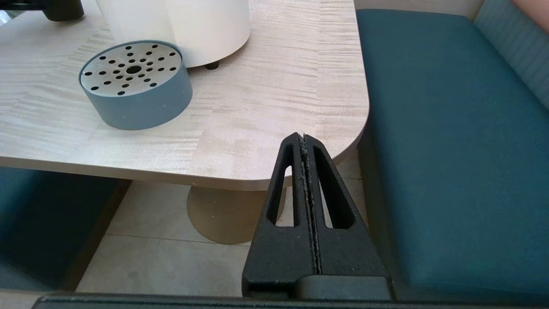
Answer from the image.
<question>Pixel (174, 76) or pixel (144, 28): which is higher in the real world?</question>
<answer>pixel (144, 28)</answer>
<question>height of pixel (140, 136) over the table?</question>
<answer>0 mm</answer>
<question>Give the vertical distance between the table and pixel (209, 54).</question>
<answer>28 mm</answer>
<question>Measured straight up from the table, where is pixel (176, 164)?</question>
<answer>0 mm</answer>
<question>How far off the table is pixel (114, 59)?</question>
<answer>47 mm</answer>
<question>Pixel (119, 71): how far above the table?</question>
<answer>45 mm</answer>
